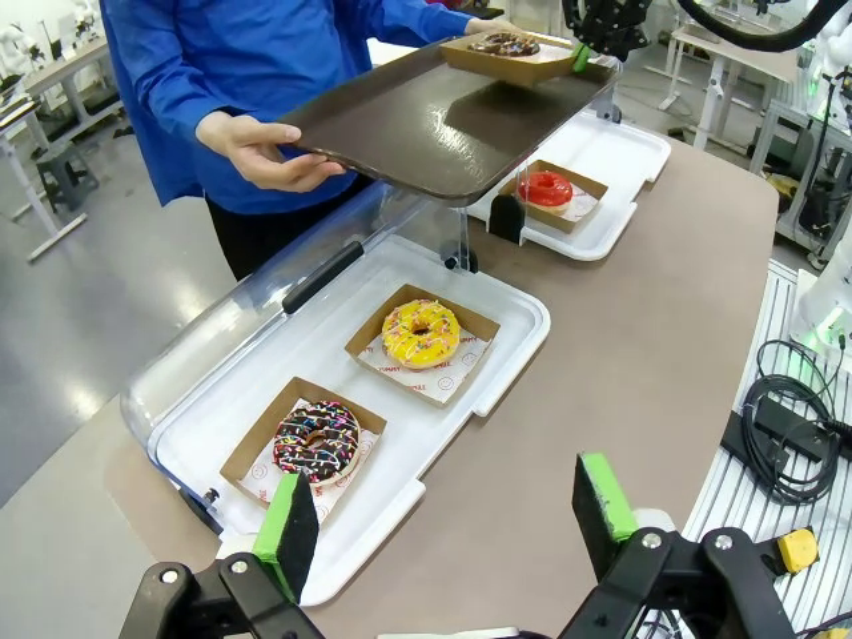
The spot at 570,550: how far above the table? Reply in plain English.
It's 0 millimetres up.

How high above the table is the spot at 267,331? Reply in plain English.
Its height is 24 millimetres.

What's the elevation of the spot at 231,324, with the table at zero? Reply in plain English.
It's 77 millimetres up.

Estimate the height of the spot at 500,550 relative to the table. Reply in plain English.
It's 0 millimetres up.

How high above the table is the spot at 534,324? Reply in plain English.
It's 21 millimetres up.

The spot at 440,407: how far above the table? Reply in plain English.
Its height is 17 millimetres.

